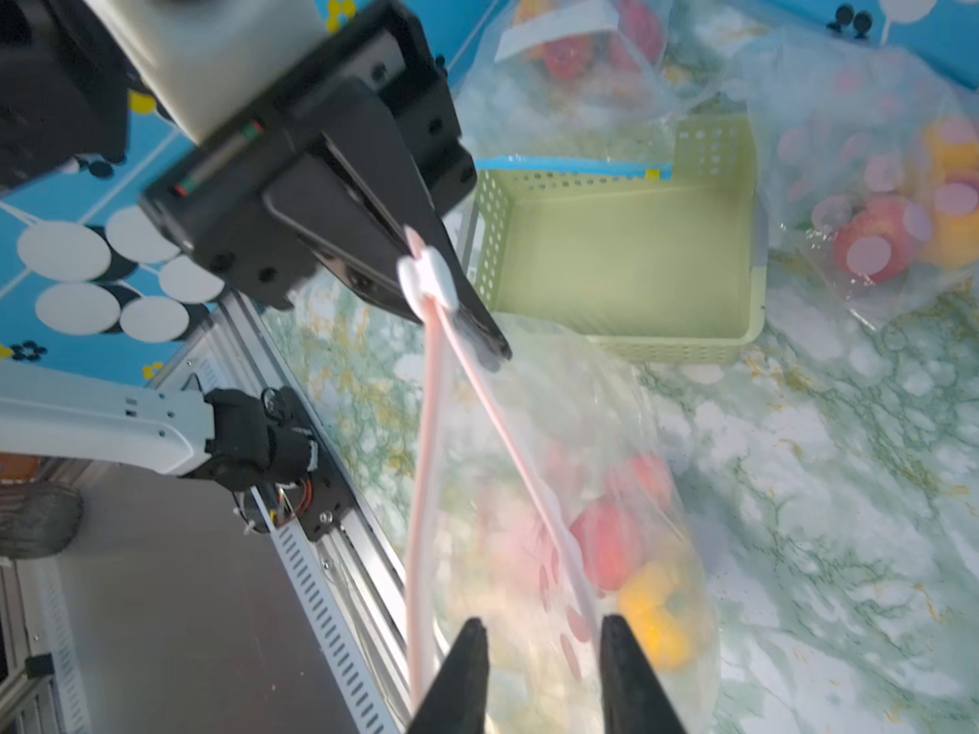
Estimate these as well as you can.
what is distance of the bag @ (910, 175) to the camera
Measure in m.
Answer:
0.342 metres
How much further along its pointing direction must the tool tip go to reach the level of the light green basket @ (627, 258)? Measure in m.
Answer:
0.435 metres
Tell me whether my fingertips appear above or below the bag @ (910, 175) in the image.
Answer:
Below
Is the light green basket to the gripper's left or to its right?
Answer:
Right
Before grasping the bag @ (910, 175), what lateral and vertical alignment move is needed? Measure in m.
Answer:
0.288 metres right; 0.072 metres up
